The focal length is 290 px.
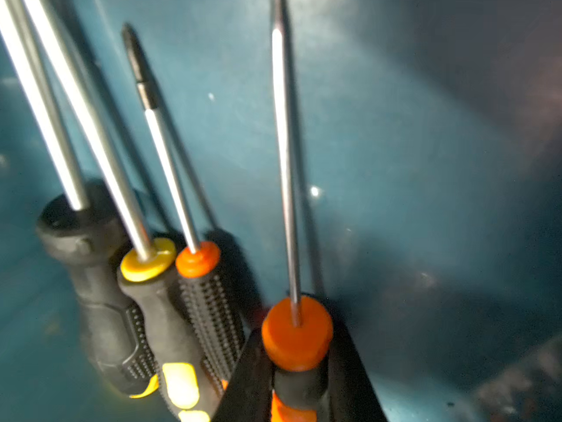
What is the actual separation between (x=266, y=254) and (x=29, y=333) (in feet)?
0.265

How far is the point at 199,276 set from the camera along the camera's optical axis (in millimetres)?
85

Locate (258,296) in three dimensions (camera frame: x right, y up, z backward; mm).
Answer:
(-7, -26, -99)

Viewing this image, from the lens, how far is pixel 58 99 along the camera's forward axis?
0.074 meters

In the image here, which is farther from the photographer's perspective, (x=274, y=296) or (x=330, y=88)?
(x=274, y=296)

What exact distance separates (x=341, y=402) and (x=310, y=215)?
42 millimetres

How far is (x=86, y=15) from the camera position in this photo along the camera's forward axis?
60mm

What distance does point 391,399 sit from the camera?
0.102 m

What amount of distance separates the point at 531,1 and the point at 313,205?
2.00 inches

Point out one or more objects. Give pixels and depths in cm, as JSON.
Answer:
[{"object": "screwdriver", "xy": [295, 336], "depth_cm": 8.4}]

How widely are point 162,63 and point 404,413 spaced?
0.402 ft

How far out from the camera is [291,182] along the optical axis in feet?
0.218

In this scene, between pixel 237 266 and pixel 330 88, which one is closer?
pixel 330 88

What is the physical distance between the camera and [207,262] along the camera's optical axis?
8.5 cm

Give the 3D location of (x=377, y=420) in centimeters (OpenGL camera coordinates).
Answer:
(2.1, -4.2, -6.6)

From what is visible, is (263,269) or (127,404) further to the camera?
(127,404)

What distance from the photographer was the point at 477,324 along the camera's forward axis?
0.073 metres

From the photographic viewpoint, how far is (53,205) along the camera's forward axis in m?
0.083
